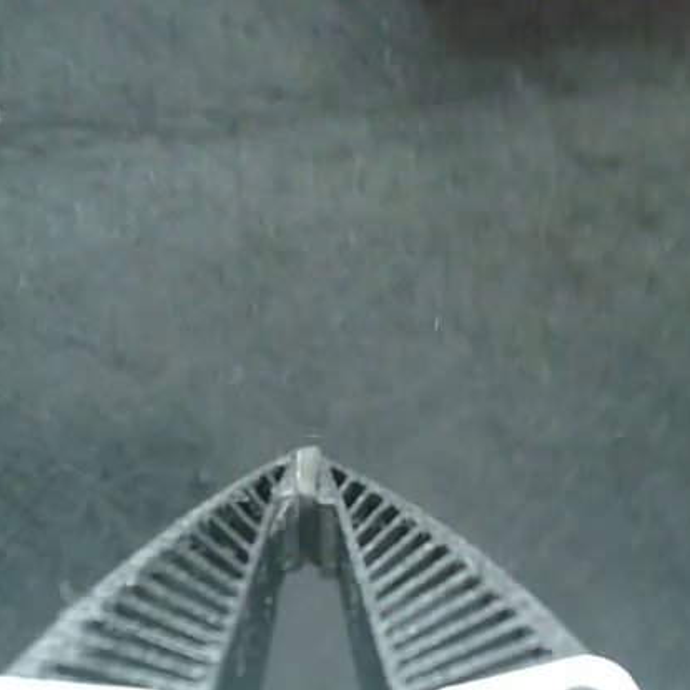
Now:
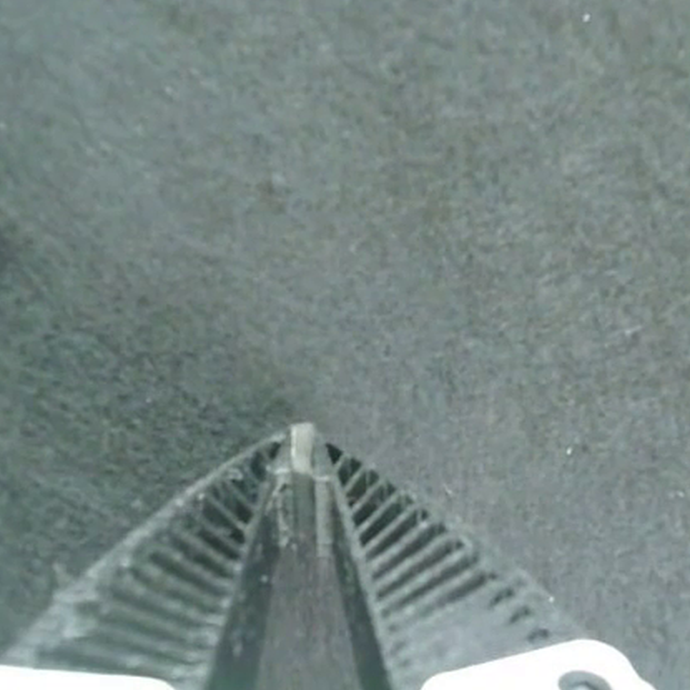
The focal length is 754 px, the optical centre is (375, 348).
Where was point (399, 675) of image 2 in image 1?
on the gripper
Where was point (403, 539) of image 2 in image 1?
on the gripper
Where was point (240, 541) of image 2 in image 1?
on the gripper
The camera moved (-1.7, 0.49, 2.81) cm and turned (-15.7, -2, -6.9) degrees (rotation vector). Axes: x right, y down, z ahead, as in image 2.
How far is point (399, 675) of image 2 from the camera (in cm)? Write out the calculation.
Match in image 1: it moves with the camera, so can't triangulate
Estimated depth: about 8.3 cm
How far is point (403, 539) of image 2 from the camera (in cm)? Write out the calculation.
Match in image 1: it moves with the camera, so can't triangulate
Estimated depth: about 10.3 cm
